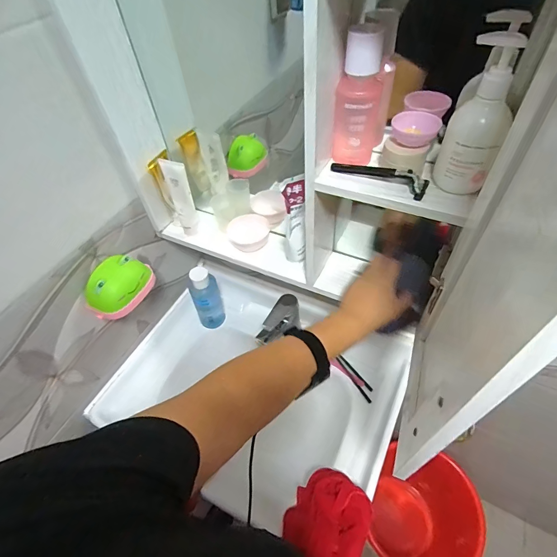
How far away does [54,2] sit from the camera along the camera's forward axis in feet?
1.464

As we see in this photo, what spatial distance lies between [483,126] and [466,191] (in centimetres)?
7.2

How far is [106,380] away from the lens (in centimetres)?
76.1

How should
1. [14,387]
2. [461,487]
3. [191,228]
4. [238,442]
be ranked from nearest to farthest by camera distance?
[238,442] → [14,387] → [191,228] → [461,487]

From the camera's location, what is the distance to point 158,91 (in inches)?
24.78

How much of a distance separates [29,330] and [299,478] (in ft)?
1.957

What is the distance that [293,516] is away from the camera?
61.6 centimetres

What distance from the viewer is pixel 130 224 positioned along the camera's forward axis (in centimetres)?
67.7

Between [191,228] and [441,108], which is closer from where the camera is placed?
[441,108]

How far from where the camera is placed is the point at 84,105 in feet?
1.740

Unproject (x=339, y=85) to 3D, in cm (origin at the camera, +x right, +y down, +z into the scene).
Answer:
(7.4, -23.6, 41.3)

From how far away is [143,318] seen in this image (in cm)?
80.3

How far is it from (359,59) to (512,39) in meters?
0.144

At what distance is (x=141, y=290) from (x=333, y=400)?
48.9cm

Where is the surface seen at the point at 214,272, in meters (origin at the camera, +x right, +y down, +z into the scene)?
(-0.181, -0.016, 0.951)

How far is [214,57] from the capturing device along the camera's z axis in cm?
76.6

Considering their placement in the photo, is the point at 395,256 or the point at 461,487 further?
the point at 461,487

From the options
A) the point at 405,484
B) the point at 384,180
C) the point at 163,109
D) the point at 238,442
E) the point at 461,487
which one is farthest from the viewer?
the point at 405,484

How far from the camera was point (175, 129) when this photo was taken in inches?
27.31

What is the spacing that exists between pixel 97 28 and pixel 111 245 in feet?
1.135

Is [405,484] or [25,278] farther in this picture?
[405,484]

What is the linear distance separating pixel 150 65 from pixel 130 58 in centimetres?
4.0

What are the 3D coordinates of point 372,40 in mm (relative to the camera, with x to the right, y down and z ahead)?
(101, -255, 363)
